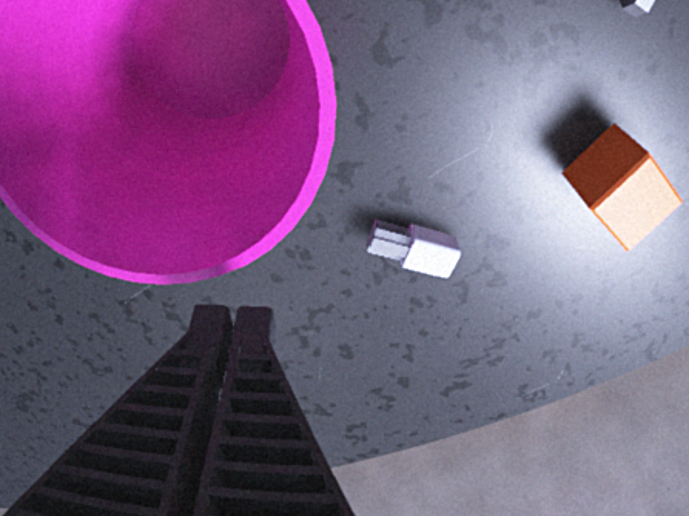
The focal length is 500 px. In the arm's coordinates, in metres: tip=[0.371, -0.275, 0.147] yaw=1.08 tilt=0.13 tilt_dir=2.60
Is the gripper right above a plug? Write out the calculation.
Plug: pixel (415, 247)
Where the gripper would land: (276, 159)
Offset right in the image ≈ 0.054 m
Offset up in the image ≈ -0.029 m
Image right, in the arm's axes = (cos(yaw), sin(yaw)) = (cos(1.08), sin(1.08)) = (0.471, 0.882)
Image up, in the arm's axes = (-sin(yaw), cos(yaw)) = (-0.882, 0.471)
Move = offset right × image right + offset up × image up = 0.054 × (0.471, 0.882) + (-0.029) × (-0.882, 0.471) = (0.051, 0.034) m
Goal = tip + move = (0.371, -0.275) + (0.051, 0.034) = (0.422, -0.241) m
Length of the move = √(0.051² + 0.034²) = 0.061 m
Lined up (within 0.02 m)? 0.061 ≥ 0.02, so no
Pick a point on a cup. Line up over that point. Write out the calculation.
Cup: pixel (148, 91)
Where the gripper would land: (276, 159)
Offset right in the image ≈ -0.045 m
Offset up in the image ≈ 0.031 m
Image right, in the arm's axes = (cos(yaw), sin(yaw)) = (cos(1.08), sin(1.08)) = (0.471, 0.882)
Image up, in the arm's axes = (-sin(yaw), cos(yaw)) = (-0.882, 0.471)
Move = offset right × image right + offset up × image up = -0.045 × (0.471, 0.882) + 0.031 × (-0.882, 0.471) = (-0.049, -0.025) m
Goal = tip + move = (0.371, -0.275) + (-0.049, -0.025) = (0.322, -0.300) m
Length of the move = √((-0.049)² + (-0.025)²) = 0.055 m
Lined up already (within 0.02 m)? 0.055 ≥ 0.02, so no
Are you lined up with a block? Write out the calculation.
Block: pixel (621, 187)
Where the gripper would land: (276, 159)
Offset right in the image ≈ 0.123 m
Offset up in the image ≈ 0.009 m (measured parallel to the ground, though from here the point appears below the landing spot)
Image right, in the arm's axes = (cos(yaw), sin(yaw)) = (cos(1.08), sin(1.08)) = (0.471, 0.882)
Image up, in the arm's axes = (-sin(yaw), cos(yaw)) = (-0.882, 0.471)
Move = offset right × image right + offset up × image up = 0.123 × (0.471, 0.882) + 0.009 × (-0.882, 0.471) = (0.050, 0.113) m
Goal = tip + move = (0.371, -0.275) + (0.050, 0.113) = (0.421, -0.162) m
Length of the move = √(0.050² + 0.113²) = 0.124 m
Lined up (within 0.02 m)? 0.124 ≥ 0.02, so no
